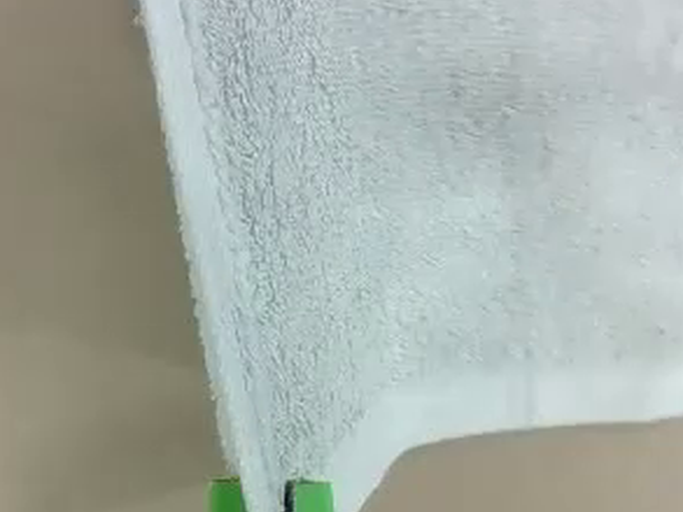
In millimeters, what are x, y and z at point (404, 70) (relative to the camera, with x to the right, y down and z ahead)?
(13, -37, 165)

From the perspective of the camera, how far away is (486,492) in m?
0.22

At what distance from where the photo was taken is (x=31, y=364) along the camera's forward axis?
189mm

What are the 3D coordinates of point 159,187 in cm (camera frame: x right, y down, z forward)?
(-4.0, -1.5, 18.3)

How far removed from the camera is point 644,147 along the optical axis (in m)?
0.18

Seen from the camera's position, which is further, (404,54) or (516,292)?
(516,292)

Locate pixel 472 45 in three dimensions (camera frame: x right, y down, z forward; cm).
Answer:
(2.7, -4.2, 16.6)

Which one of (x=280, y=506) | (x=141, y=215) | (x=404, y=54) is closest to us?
(x=280, y=506)

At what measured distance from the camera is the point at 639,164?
181mm

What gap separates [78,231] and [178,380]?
0.143ft

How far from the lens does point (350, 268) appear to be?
0.579 ft

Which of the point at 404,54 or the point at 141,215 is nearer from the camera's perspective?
the point at 404,54

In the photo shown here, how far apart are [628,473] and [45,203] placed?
6.89 inches

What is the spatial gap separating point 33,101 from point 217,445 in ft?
0.31

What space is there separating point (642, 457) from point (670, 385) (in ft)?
0.08

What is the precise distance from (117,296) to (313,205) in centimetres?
5.3

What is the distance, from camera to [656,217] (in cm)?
18.7

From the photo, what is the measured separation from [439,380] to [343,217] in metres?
0.05

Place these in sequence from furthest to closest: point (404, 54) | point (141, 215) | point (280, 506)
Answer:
point (141, 215) > point (404, 54) > point (280, 506)

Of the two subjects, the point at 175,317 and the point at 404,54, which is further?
the point at 175,317

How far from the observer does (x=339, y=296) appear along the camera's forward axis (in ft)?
0.58

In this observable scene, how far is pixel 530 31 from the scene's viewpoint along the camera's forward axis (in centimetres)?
16.7

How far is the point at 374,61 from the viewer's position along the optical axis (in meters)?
0.16
